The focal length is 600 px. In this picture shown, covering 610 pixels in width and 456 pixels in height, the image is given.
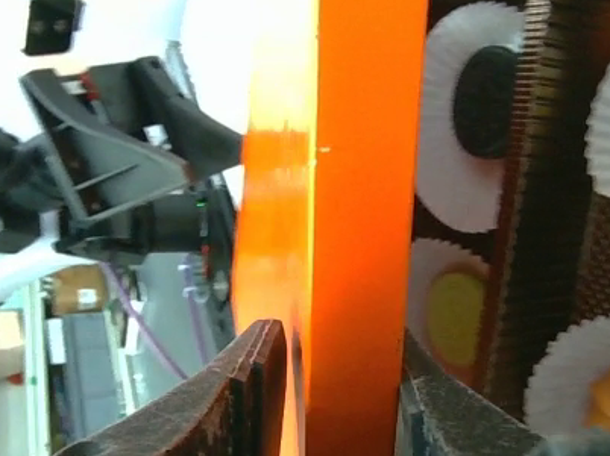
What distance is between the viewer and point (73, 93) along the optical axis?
0.419 m

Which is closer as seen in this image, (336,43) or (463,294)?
(336,43)

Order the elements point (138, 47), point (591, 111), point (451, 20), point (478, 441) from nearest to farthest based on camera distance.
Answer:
point (478, 441) → point (591, 111) → point (451, 20) → point (138, 47)

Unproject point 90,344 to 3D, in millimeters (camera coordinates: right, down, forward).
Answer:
(-902, 495, 2556)

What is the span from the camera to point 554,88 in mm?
193

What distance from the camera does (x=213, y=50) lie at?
2.131ft

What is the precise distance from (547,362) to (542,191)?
0.062 m

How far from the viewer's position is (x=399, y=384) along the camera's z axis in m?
0.105

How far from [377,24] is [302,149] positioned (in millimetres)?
25

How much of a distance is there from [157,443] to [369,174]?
0.167 ft

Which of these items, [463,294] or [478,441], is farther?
[463,294]

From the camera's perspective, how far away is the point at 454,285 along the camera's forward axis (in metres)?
0.273

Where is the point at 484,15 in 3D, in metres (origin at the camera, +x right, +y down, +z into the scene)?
(0.075, -0.088, 0.245)

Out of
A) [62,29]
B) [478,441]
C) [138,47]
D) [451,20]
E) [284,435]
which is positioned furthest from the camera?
[138,47]

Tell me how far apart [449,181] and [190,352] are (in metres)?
0.538

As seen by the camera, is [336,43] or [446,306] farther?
[446,306]

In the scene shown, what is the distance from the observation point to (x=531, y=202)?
199mm

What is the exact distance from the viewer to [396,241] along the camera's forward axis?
0.099 meters

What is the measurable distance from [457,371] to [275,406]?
0.163 metres

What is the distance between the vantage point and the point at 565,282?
0.210 meters

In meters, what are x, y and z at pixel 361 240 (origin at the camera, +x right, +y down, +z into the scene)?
(0.010, 0.002, 0.099)

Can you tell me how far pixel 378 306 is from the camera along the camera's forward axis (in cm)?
10.1

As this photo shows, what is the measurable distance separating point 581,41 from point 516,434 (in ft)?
0.530
